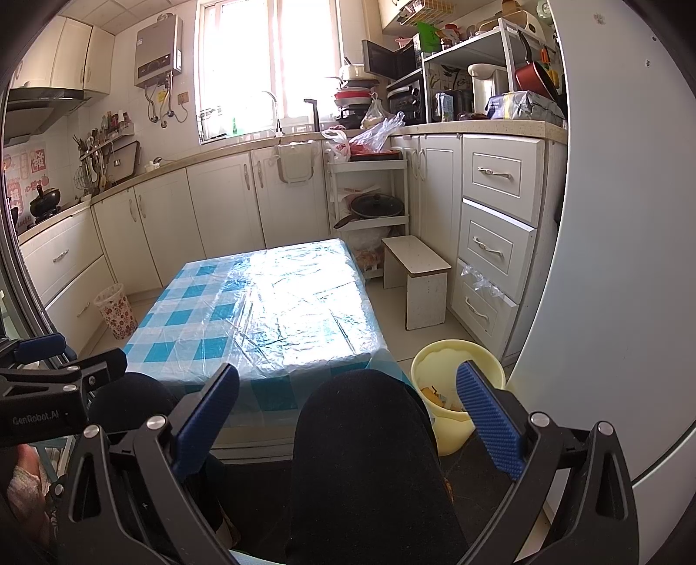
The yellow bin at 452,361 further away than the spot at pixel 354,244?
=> no
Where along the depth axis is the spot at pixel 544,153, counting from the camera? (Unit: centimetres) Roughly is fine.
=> 43 cm
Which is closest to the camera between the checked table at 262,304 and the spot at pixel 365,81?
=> the checked table at 262,304
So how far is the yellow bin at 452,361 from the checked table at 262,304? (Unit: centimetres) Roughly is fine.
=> 47 cm
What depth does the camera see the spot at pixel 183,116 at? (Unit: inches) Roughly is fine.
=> 53 in
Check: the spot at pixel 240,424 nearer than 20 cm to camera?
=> no
